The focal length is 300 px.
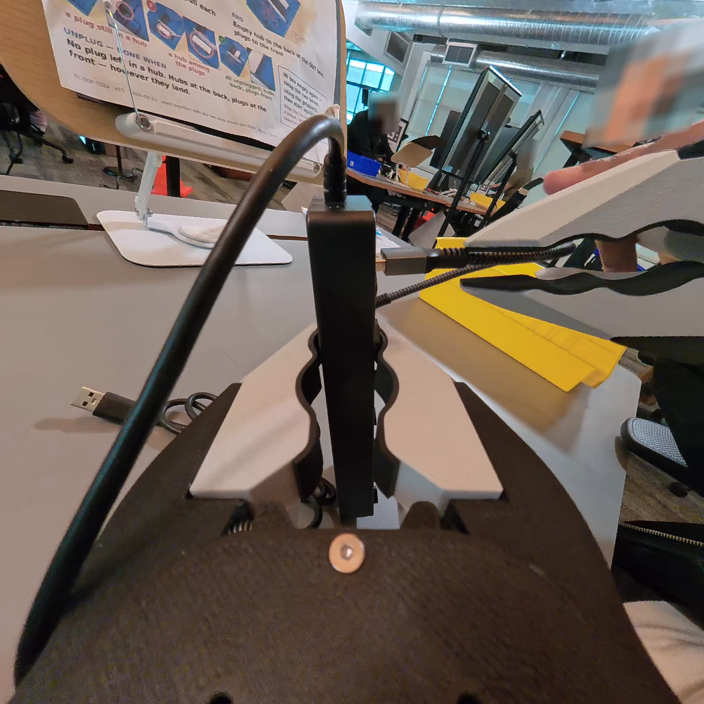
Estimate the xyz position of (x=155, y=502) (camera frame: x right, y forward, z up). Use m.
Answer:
(-0.041, 0.061, -0.031)

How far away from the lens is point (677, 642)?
0.224 metres

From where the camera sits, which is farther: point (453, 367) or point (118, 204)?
point (118, 204)

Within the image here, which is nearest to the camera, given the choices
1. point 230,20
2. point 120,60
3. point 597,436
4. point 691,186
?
point 691,186

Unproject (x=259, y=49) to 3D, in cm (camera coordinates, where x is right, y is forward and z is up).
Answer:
(-9.5, 30.5, 31.3)

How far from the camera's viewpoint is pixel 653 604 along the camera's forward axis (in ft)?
0.835

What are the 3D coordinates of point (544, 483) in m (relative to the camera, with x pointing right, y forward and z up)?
(0.043, 0.065, -0.029)

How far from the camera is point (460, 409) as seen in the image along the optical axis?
3.33 inches

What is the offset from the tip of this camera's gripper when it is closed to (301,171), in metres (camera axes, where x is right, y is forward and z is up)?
(-0.063, 0.216, 0.211)

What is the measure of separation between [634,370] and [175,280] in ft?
11.744

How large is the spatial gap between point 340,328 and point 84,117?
308 mm

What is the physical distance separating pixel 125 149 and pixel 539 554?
181.01 inches

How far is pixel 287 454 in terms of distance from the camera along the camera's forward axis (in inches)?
2.80

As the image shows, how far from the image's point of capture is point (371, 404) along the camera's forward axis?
4.76 inches

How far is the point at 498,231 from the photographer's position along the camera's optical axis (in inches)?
4.51

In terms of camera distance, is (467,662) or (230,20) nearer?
(467,662)

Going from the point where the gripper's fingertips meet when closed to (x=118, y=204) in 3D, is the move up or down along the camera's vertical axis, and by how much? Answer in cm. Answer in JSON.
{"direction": "up", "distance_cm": 20.8}

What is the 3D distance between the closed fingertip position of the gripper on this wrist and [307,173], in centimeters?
31.6

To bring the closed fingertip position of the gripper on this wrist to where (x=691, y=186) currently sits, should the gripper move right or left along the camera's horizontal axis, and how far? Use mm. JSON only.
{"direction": "right", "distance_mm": 109}

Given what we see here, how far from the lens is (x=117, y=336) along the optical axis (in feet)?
0.797

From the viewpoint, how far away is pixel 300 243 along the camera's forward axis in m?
0.559

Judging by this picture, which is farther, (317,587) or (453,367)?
(453,367)

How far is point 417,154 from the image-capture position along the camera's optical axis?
8.205 ft

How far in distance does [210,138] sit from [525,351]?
46.0 centimetres

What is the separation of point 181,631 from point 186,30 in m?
0.411

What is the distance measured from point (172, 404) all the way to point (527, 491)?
0.214 meters

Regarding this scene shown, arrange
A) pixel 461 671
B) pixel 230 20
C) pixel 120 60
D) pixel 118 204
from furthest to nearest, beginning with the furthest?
pixel 118 204
pixel 230 20
pixel 120 60
pixel 461 671
